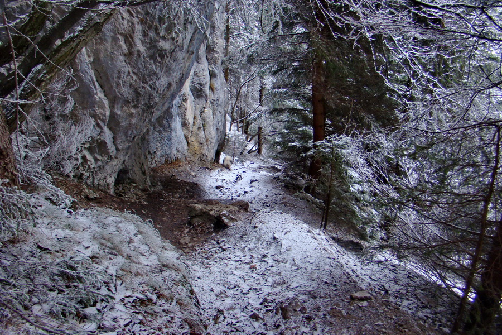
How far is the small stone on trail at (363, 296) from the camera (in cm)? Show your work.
Opposite edges: (350, 296), (371, 295)
True size ~ 27.2 cm
Size in pixels = sqrt((371 - 350)**2 + (296 - 295)**2) = 21 px
Focal length ~ 270 px
Depth = focal length * true size / size in pixels = 270 * 27.2 / 21 = 349.7 cm
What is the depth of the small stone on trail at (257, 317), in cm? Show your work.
Opposite edges: (249, 314), (264, 319)
True size ~ 17.8 cm
Size in pixels = sqrt((264 - 249)**2 + (319 - 314)**2) = 16 px
Depth = focal length * true size / size in pixels = 270 * 17.8 / 16 = 300.4 cm
